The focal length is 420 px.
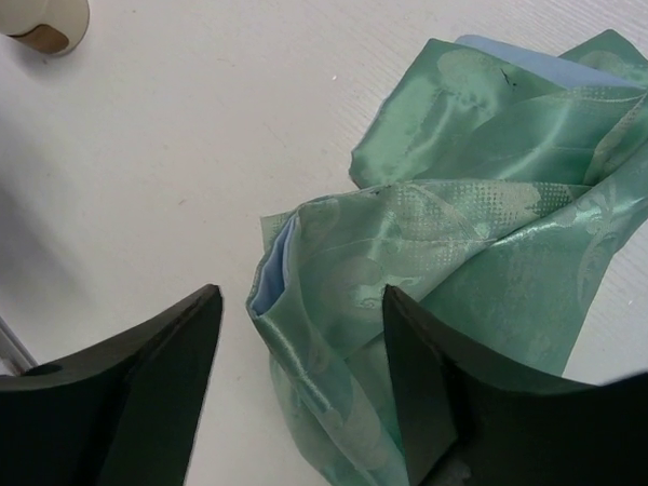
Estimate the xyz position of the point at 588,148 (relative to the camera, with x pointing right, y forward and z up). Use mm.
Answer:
(131, 209, 47)

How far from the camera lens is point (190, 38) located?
1.120ft

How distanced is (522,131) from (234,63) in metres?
0.22

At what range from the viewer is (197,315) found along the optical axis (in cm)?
12.2

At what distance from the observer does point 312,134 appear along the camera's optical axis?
31.0 cm

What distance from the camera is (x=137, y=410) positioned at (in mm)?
82

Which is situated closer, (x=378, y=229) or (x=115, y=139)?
(x=378, y=229)

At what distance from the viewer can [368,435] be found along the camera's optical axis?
0.535ft

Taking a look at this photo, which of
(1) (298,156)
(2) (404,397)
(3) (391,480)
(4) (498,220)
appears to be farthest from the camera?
(1) (298,156)

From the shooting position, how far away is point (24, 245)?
382mm

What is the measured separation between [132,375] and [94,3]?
1.350ft

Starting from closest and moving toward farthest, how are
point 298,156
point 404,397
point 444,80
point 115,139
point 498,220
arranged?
1. point 404,397
2. point 498,220
3. point 444,80
4. point 298,156
5. point 115,139

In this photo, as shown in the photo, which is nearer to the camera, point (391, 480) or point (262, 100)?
point (391, 480)

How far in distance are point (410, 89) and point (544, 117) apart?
0.313 ft

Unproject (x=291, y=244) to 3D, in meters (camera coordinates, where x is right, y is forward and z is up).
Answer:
(-0.012, 0.149, -0.001)

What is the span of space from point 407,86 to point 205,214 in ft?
0.58

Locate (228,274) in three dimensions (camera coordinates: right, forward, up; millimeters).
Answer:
(-74, 325, -25)

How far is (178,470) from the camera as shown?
4.21 inches

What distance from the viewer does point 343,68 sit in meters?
0.30

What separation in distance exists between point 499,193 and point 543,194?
2.3 cm

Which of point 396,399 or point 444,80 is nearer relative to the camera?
point 396,399

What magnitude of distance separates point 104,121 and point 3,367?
246mm

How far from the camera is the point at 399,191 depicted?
19.3cm
